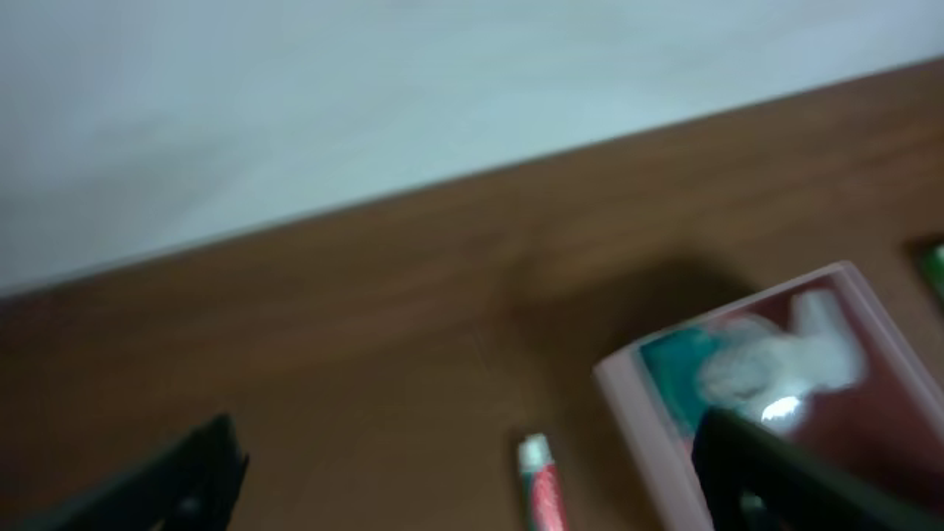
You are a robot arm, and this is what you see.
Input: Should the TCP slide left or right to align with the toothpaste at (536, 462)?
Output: right
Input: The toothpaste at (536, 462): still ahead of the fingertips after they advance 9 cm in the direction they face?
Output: yes
